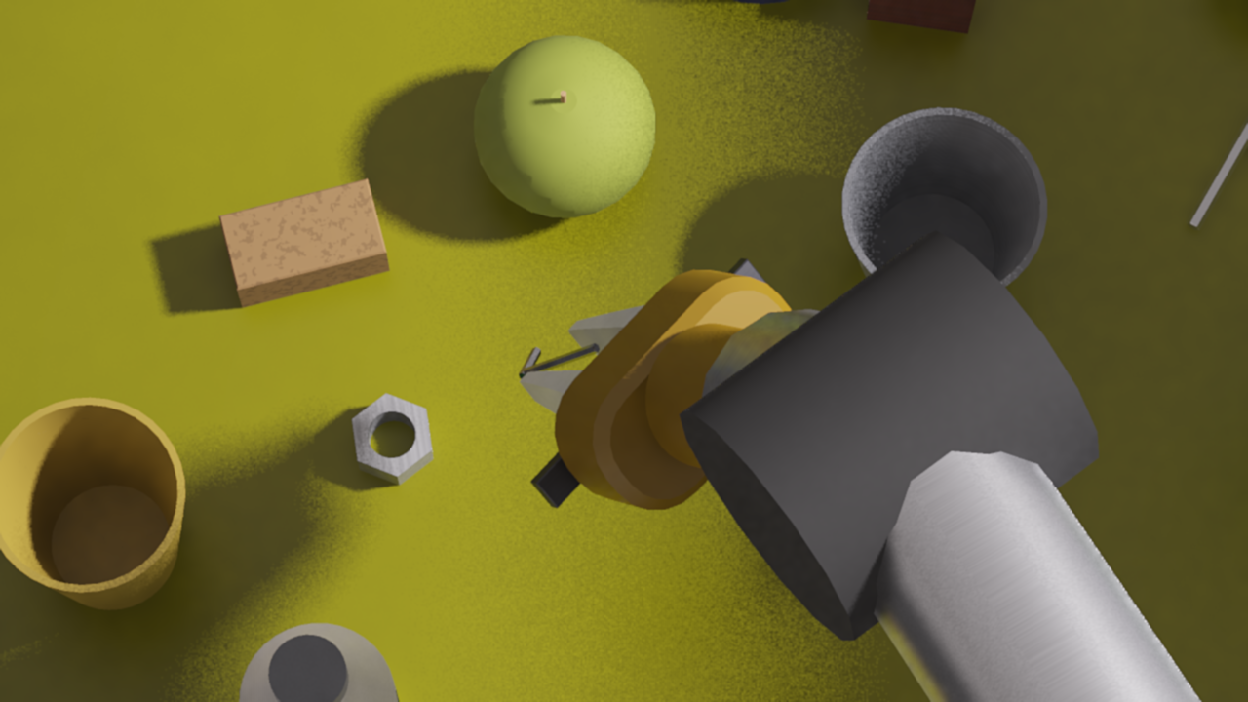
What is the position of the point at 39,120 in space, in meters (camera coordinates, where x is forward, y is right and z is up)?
(1.912, -0.258, 0.102)

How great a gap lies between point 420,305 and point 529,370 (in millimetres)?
124

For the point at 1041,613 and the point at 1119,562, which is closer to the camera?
the point at 1041,613

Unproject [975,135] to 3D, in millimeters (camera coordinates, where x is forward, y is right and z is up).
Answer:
(1843, 149, 92)

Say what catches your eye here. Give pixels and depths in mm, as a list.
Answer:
- hex key (557, 361): 1771 mm
- cup (92, 501): 1864 mm

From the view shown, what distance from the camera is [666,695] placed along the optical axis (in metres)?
1.847

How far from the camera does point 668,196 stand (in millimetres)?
1904

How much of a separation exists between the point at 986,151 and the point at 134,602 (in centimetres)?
41.1

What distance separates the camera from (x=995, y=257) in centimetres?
189.0

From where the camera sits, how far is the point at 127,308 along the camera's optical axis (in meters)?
1.890

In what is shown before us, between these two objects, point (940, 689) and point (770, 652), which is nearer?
point (940, 689)

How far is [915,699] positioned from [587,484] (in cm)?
23.9

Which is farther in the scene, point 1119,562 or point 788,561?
point 1119,562

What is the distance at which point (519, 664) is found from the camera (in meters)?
1.850

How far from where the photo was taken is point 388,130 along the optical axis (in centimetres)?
191.1

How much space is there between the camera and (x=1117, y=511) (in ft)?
6.129

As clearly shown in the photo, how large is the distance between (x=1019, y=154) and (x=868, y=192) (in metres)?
0.070

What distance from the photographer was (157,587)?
184.7cm
